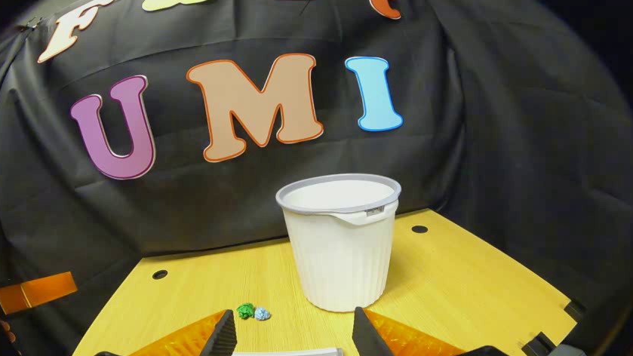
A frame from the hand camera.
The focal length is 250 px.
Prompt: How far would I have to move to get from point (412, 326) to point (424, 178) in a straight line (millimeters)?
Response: 618

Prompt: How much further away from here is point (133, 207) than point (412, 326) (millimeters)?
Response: 236

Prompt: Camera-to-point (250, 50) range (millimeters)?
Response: 557

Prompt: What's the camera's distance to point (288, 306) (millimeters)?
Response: 439

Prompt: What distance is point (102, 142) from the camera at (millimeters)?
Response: 468

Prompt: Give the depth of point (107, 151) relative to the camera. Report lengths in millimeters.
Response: 482

